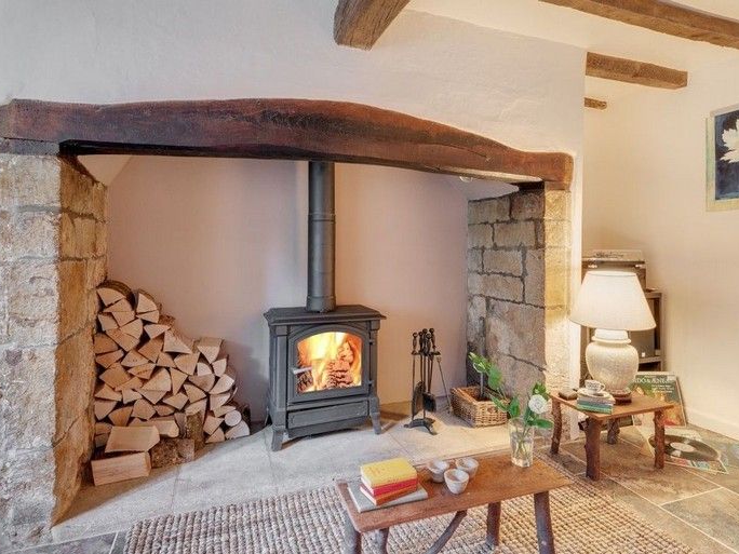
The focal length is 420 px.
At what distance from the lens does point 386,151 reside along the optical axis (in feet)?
6.83

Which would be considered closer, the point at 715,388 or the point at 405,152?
the point at 405,152

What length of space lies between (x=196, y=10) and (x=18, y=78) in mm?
767

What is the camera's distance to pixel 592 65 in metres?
2.69

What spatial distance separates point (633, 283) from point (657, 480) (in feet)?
3.42

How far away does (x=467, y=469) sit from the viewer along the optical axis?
59.3 inches

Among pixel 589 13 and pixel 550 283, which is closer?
pixel 589 13

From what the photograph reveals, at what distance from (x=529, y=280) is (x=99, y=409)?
8.72ft

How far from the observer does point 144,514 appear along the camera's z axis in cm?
193

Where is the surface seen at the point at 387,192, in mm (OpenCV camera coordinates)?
(143, -652, 3237)

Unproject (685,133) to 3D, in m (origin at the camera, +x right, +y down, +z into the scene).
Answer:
(2.27, -1.03, 2.94)

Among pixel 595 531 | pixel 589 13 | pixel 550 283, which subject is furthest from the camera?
pixel 550 283

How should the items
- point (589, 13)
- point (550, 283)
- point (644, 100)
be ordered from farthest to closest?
point (644, 100) > point (550, 283) > point (589, 13)

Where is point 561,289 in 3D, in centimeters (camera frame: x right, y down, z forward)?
(120, 8, 258)

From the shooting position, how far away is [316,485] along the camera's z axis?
216cm

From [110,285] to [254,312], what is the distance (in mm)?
872

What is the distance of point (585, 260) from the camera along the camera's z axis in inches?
116

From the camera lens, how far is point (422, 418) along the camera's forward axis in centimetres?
287

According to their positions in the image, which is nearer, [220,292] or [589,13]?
[589,13]

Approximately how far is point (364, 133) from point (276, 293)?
4.63 feet

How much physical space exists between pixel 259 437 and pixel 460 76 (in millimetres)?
2485

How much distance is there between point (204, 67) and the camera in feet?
6.22

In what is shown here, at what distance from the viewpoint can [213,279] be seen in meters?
2.88
